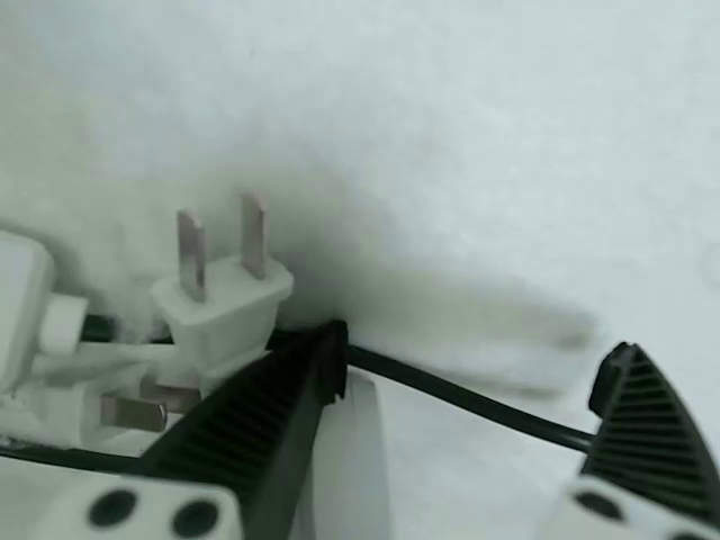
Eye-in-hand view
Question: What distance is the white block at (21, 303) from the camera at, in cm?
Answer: Roughly 9.3 cm.

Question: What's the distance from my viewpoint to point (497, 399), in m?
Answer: About 0.150 m from the camera.

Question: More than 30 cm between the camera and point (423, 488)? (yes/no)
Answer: No

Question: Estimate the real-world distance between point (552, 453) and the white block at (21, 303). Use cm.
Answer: I'd say 15.3 cm.

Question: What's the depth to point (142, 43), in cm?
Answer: About 8.4 cm from the camera.

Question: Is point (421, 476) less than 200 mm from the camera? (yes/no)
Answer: Yes

